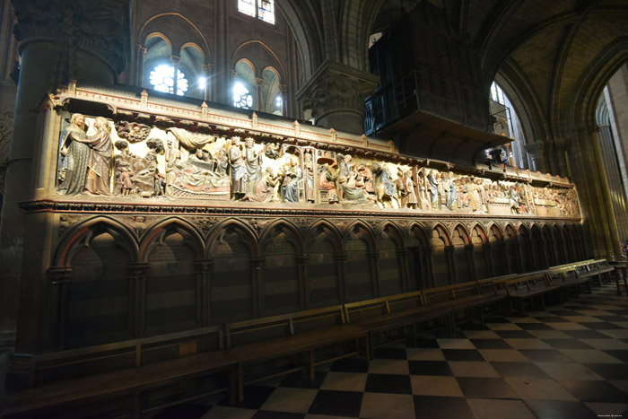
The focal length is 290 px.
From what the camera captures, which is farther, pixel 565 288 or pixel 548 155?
pixel 548 155

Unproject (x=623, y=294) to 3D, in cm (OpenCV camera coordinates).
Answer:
(1056, 291, 983)

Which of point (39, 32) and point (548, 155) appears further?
point (548, 155)

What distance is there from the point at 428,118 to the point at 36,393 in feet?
31.7

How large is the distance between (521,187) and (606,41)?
10064 mm

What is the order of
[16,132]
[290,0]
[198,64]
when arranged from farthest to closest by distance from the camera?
[198,64]
[290,0]
[16,132]

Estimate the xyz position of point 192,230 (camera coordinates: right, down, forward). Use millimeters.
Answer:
(-2162, 367, 5117)

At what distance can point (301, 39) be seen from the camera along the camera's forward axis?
937 centimetres

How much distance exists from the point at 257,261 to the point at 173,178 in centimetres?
217

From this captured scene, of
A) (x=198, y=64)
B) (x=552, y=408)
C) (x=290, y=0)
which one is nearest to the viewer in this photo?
(x=552, y=408)

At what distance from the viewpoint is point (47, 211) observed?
417cm

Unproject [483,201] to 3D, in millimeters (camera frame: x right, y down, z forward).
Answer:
(6310, -301, 10734)

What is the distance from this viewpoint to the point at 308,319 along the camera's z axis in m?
5.86

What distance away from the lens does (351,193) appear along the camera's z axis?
23.7ft

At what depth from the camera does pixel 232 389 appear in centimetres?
413

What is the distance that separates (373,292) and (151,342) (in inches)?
193

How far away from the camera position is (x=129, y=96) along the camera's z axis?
16.5ft

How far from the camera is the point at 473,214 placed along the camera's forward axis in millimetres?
9875

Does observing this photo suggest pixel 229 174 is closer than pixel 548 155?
Yes

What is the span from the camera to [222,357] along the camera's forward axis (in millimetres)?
4320

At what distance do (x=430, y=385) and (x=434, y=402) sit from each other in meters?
0.51

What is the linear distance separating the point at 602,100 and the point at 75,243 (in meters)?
41.3

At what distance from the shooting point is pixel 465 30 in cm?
1156
